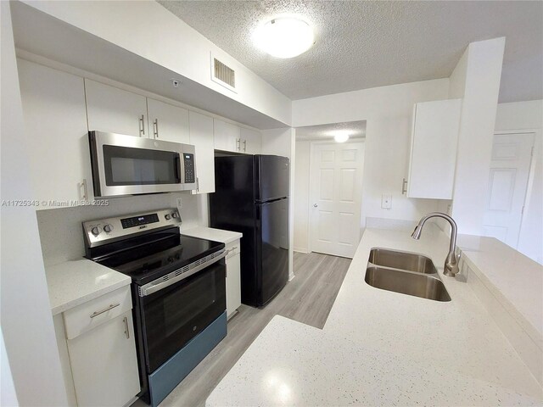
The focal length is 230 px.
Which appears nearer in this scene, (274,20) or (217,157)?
(274,20)

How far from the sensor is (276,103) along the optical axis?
7.75 ft

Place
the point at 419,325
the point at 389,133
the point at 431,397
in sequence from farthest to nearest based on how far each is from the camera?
the point at 389,133, the point at 419,325, the point at 431,397

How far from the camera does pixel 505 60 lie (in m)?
1.74

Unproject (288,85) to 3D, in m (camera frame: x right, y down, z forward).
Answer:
(0.17, -1.17, 2.24)

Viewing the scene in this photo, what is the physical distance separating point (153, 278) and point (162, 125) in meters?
1.10

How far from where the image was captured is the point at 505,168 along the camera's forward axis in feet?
9.05

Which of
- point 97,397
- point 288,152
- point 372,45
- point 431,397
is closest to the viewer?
point 431,397

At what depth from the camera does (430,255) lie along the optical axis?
1.59 m

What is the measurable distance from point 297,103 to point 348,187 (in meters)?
1.74

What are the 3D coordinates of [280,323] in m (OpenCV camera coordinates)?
(0.03, 0.43, 0.81)

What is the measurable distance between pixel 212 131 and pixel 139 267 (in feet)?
4.41

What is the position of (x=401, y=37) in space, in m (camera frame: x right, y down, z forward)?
(0.84, -1.07, 1.45)

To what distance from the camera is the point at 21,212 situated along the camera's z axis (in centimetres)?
82

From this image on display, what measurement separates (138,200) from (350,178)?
123 inches

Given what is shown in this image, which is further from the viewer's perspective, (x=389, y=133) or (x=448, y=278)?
(x=389, y=133)

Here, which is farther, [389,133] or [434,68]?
[389,133]

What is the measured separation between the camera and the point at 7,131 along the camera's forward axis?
0.78m

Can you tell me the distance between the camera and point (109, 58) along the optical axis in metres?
1.14

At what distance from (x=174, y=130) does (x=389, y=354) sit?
1.89m

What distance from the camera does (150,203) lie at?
6.37 ft

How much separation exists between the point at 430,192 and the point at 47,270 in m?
2.66

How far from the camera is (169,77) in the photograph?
136 cm
